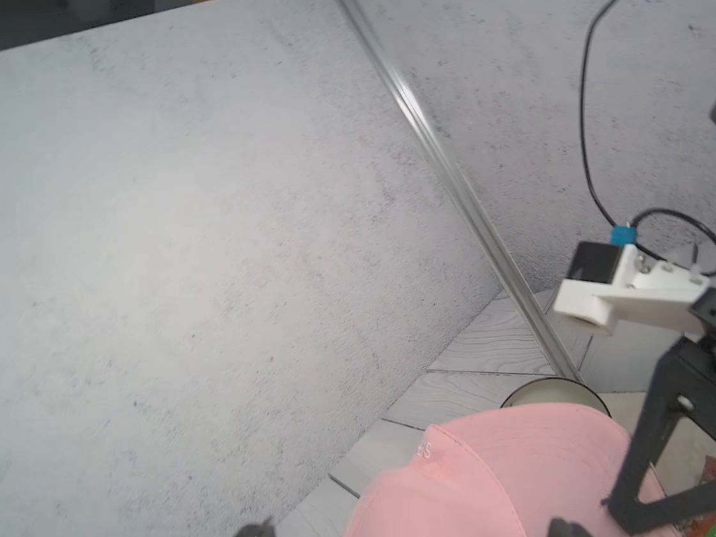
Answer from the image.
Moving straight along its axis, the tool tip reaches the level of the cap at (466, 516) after 2.8 in.
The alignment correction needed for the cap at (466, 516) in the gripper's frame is 1.3 in to the right and 3.5 in down.
